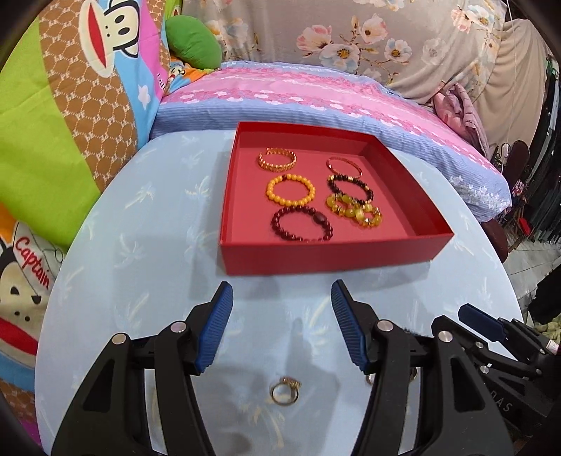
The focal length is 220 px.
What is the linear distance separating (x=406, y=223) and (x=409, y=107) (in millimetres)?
953

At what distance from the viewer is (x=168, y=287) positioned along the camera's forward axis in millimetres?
171

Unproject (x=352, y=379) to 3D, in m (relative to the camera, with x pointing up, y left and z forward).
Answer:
(-0.121, -0.057, 0.135)

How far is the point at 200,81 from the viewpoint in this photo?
1.855 feet

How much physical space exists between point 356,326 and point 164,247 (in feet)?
0.636

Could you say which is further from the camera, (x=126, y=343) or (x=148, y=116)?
(x=148, y=116)

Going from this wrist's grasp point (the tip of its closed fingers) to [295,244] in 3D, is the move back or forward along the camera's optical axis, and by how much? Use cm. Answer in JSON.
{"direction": "forward", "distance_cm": 2.6}

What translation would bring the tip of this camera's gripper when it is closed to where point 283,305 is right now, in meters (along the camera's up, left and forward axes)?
(-0.031, -0.002, 0.044)

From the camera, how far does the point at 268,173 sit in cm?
29.6

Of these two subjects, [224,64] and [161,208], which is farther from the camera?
[224,64]

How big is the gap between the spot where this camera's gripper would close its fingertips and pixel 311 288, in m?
0.067

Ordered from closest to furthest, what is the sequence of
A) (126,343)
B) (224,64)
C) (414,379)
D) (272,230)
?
(126,343) < (414,379) < (272,230) < (224,64)

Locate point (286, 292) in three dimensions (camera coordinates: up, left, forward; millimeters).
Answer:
(-57, -5, 183)

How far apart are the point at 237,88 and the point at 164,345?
61.4 centimetres

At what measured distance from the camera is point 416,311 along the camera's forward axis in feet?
0.578

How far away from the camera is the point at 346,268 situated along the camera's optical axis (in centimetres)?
19.8

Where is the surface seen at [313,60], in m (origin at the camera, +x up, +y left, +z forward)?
(0.911, -0.177, 0.903)

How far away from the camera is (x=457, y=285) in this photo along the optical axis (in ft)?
0.649

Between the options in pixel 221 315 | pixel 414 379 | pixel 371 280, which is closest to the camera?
pixel 221 315

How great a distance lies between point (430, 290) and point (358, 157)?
0.266 metres

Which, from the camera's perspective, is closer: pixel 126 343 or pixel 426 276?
pixel 126 343

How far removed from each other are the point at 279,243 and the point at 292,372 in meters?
0.101

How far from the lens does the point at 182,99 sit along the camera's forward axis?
1.406 feet

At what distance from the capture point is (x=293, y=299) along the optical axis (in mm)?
180

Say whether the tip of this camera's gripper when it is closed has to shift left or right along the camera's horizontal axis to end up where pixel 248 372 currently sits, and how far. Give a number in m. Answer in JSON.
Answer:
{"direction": "left", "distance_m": 0.024}

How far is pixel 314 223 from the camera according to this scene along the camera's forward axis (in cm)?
24.0

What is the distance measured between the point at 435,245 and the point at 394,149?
1.190 ft
